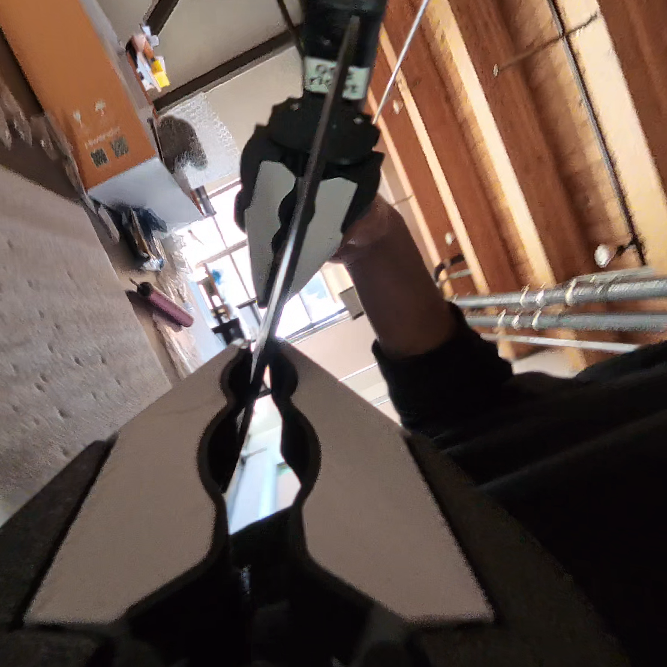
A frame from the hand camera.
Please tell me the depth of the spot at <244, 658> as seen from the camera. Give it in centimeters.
It's 22cm away.
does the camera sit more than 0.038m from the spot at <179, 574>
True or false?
true
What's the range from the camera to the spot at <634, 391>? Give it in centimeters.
I'd say 33cm.
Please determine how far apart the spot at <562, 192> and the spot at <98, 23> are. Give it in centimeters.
It's about 384cm.
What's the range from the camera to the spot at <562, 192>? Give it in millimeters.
Its depth is about 3966mm.
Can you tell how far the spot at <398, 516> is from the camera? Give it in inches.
It's 3in away.
